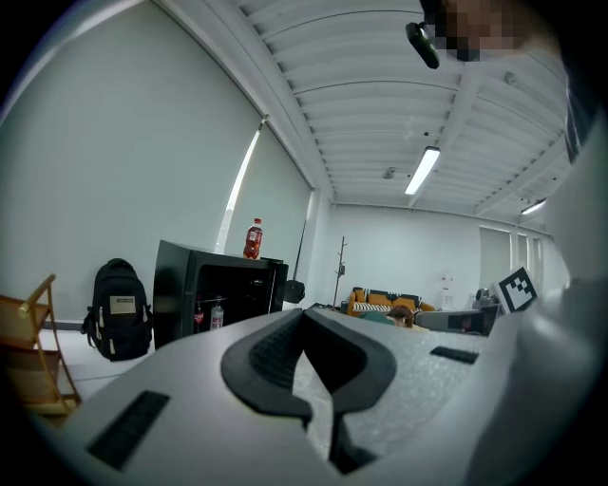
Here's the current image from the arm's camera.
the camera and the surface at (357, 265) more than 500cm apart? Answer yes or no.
no
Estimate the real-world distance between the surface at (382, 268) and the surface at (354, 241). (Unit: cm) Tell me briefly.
~96cm
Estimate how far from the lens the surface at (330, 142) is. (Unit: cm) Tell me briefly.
Approximately 203cm.
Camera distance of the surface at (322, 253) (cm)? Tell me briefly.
Depth: 349cm.
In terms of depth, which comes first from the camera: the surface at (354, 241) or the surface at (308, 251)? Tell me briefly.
Looks like the surface at (308, 251).
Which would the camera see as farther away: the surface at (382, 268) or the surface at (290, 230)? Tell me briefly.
The farther one is the surface at (382, 268).
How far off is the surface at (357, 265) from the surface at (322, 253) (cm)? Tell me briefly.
It comes to 94cm.
